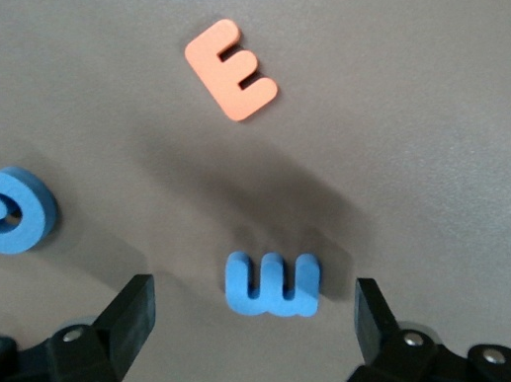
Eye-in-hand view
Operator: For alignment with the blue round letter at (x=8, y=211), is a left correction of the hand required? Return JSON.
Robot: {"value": true}
